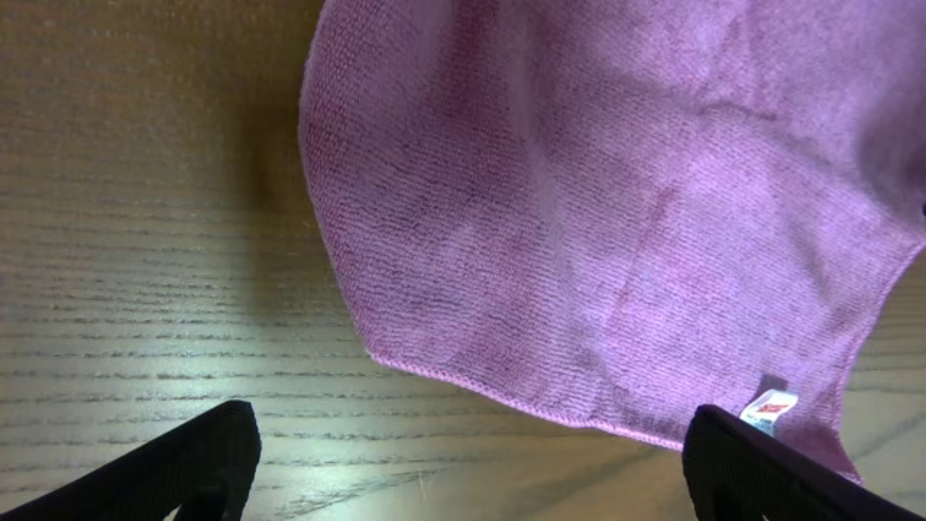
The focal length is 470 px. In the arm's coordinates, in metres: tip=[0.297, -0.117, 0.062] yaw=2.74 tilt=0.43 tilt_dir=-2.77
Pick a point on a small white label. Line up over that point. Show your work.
Small white label: at (773, 404)
Where the gripper would land: (399, 329)
Error right in the image ≈ 0.172 m
Error up in the image ≈ -0.050 m
Image right, in the arm's axes = (cos(yaw), sin(yaw)) = (cos(2.74), sin(2.74)) = (-0.920, 0.391)
Image up, in the arm's axes = (-sin(yaw), cos(yaw)) = (-0.391, -0.920)
Move = error right · image right + error up · image up = 0.172 · (-0.920, 0.391) + (-0.050) · (-0.391, -0.920) = (-0.139, 0.113) m
Target = tip + move = (0.297, -0.117) + (-0.139, 0.113) = (0.158, -0.004) m
Length of the move = √((-0.139)² + 0.113²) = 0.179 m
Lined up before the move (within 0.02 m)? 0.179 ≥ 0.02, so no
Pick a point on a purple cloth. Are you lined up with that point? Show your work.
Purple cloth: at (615, 174)
Where the gripper would land: (399, 329)
Error right in the image ≈ 0.082 m
Error up in the image ≈ 0.053 m
Image right, in the arm's axes = (cos(yaw), sin(yaw)) = (cos(2.74), sin(2.74)) = (-0.920, 0.391)
Image up, in the arm's axes = (-sin(yaw), cos(yaw)) = (-0.391, -0.920)
Move = error right · image right + error up · image up = 0.082 · (-0.920, 0.391) + 0.053 · (-0.391, -0.920) = (-0.096, -0.017) m
Target = tip + move = (0.297, -0.117) + (-0.096, -0.017) = (0.201, -0.134) m
Length of the move = √((-0.096)² + (-0.017)²) = 0.097 m
Lined up (within 0.02 m)? 0.097 ≥ 0.02, so no
